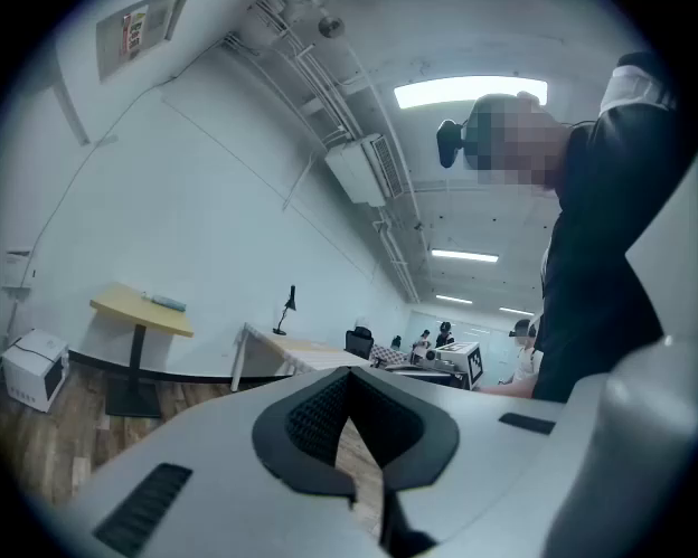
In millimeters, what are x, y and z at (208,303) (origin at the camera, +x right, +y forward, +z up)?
(-1266, 1257, -220)

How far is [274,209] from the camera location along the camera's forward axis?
66.34 inches

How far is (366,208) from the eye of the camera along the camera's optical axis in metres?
3.144

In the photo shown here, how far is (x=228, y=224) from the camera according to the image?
1.325m

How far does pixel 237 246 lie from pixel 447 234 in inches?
164.54

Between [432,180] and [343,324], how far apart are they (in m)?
2.931

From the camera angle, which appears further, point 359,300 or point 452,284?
point 452,284

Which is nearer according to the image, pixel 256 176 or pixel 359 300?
pixel 256 176

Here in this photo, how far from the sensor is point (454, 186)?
2.208 metres

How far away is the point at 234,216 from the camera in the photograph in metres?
1.354

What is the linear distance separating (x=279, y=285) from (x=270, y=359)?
0.915 m

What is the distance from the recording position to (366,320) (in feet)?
12.116

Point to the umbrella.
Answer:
(167, 302)

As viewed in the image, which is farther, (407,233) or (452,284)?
(452,284)

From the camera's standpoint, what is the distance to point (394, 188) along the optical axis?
212.0 cm

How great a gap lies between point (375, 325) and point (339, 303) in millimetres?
1832

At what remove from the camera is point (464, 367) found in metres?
0.224

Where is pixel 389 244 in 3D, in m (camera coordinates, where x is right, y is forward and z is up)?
(0.833, 3.359, 0.711)
